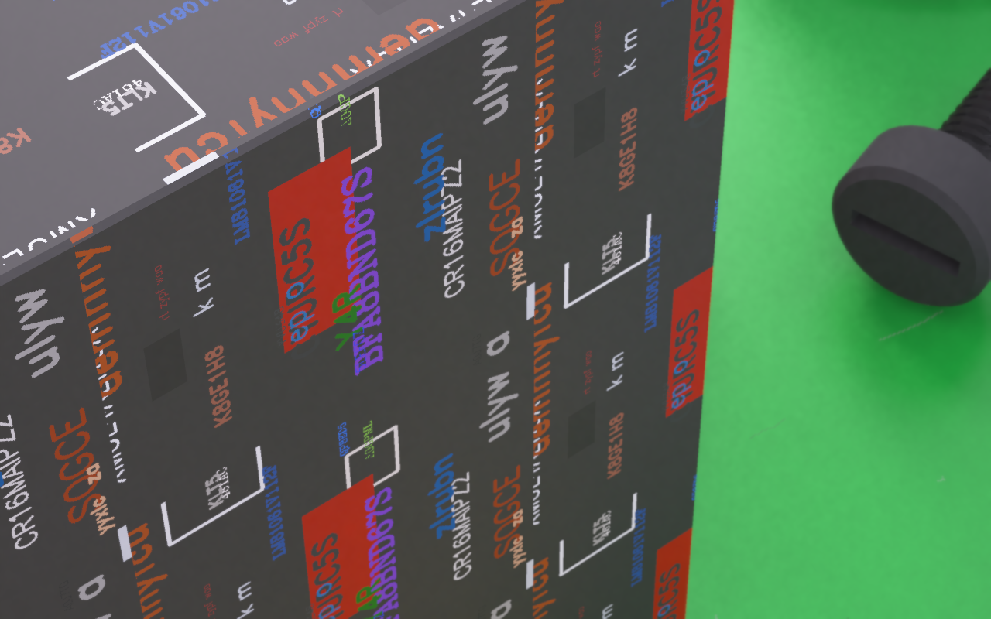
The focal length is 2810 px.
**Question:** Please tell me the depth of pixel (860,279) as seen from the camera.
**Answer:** approx. 61.2 cm

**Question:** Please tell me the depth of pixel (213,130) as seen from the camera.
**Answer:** approx. 34.8 cm

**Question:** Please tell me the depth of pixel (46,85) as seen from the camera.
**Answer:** approx. 35.4 cm

